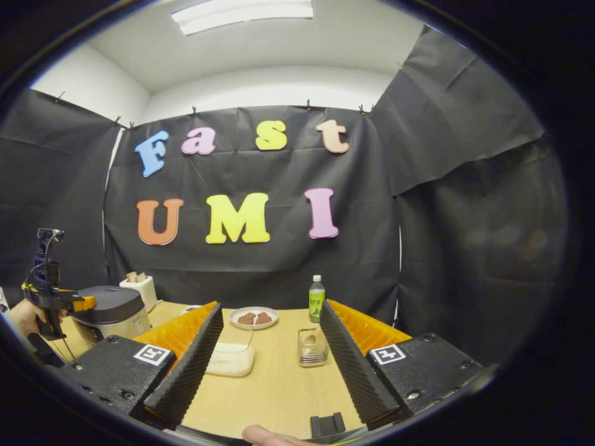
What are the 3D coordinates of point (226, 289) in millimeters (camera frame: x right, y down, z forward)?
(-388, 427, 1016)

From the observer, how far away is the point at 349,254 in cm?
114.2

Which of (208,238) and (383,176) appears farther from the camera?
(383,176)

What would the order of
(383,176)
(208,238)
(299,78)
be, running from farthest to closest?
(299,78) → (383,176) → (208,238)

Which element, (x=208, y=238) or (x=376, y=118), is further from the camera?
(x=376, y=118)

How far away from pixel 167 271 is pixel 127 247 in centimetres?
34.4

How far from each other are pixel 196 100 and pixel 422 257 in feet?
8.023

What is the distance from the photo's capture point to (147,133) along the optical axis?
3.567 ft

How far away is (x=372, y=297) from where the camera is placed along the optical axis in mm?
1096

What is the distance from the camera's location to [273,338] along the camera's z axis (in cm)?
57.6

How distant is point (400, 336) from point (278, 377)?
0.457 metres

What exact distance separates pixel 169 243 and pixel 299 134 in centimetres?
117.4

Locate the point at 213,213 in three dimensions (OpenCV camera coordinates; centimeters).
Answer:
(-48.9, -6.6, 110.0)

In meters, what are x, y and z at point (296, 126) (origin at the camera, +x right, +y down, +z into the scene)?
(0.017, -0.781, 1.275)

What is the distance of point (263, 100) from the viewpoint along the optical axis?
4.370ft

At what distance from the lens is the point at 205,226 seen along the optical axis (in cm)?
107.3

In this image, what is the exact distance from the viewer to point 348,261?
3.721 ft

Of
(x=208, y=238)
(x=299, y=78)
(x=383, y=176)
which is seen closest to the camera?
(x=208, y=238)

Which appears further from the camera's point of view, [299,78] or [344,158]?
[299,78]

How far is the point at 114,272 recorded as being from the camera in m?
0.883

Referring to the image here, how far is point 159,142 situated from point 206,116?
0.415m

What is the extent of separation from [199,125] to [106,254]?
49.79 inches

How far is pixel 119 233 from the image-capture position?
0.918 m
